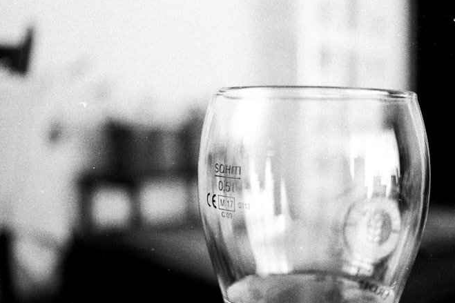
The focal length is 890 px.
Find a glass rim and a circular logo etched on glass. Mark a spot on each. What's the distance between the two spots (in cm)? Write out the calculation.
Glass rim: at (313, 92), depth ~ 32.4 cm
Circular logo etched on glass: at (372, 229), depth ~ 33.1 cm
Difference in the image plane ~ 5.5 cm
Depth difference = 33.1 - 32.4 = 0.7 cm
Total distance = sqrt(difference in the image plane**2 + depth difference**2) = sqrt(5.5**2 + 0.7**2) = 5.5 cm
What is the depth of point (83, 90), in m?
0.374
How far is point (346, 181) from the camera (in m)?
0.329
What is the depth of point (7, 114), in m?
0.367
